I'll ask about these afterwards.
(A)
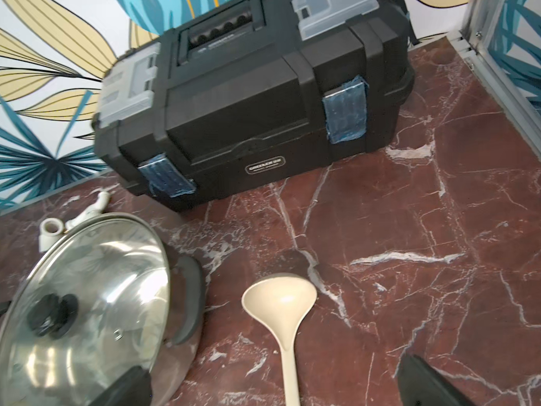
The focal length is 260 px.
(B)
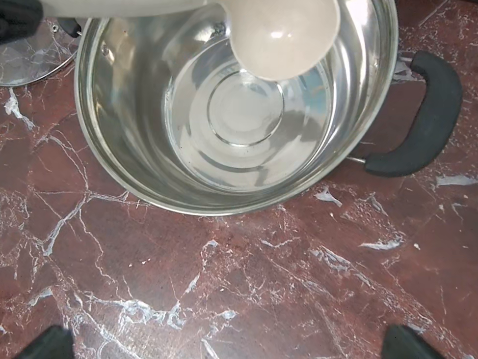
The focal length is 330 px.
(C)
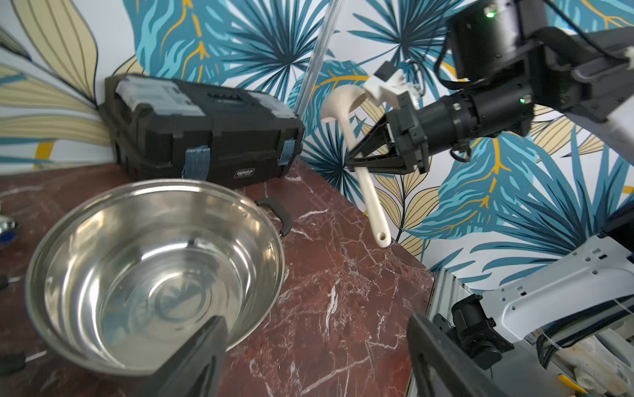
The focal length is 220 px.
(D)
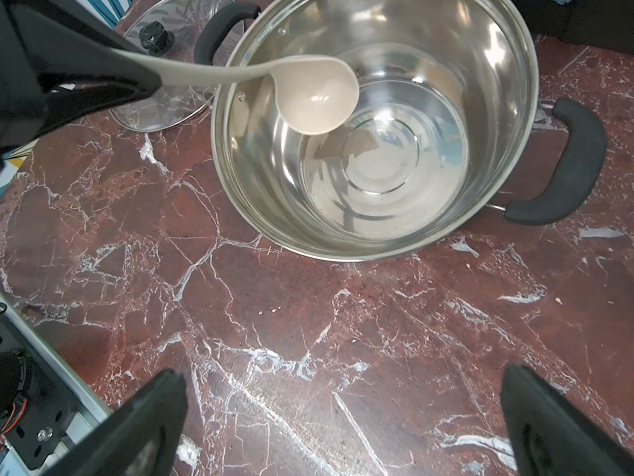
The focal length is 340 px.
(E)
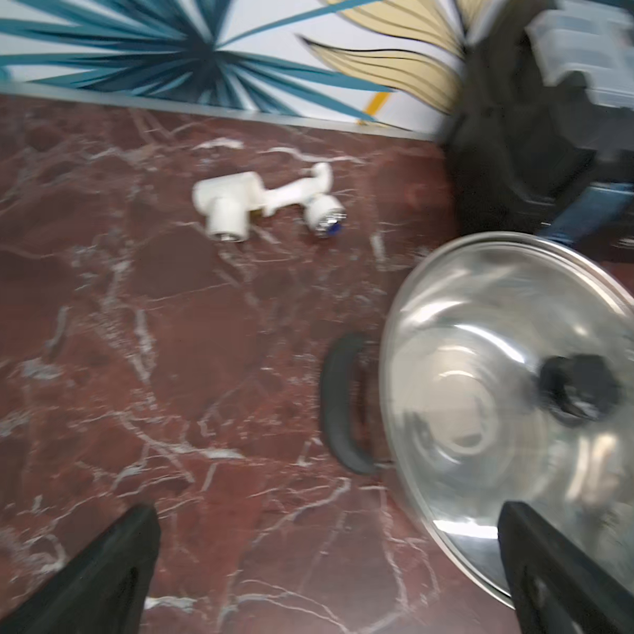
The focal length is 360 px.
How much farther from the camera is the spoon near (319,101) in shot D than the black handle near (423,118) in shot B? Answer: 149mm
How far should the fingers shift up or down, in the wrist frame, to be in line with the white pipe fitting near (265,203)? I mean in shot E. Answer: Up 17mm
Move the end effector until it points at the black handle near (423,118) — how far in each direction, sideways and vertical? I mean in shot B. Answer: Right 123mm, up 14mm
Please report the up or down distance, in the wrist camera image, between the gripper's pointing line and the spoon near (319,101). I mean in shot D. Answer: Up 7mm
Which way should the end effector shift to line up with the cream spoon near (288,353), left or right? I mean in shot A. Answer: Right
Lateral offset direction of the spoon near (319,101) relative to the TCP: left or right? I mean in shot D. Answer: Left
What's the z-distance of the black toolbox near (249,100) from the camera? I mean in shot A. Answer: 295mm
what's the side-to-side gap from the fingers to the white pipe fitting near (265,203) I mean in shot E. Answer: Left 66mm
